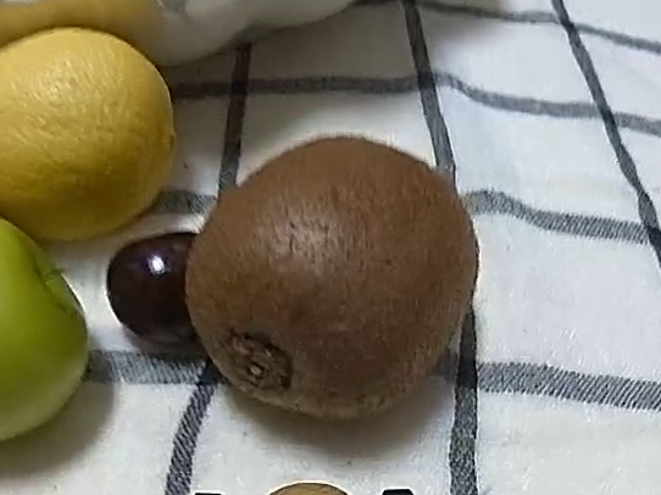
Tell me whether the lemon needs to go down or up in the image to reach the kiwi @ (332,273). down
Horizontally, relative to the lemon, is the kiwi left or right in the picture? right
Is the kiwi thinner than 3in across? Yes
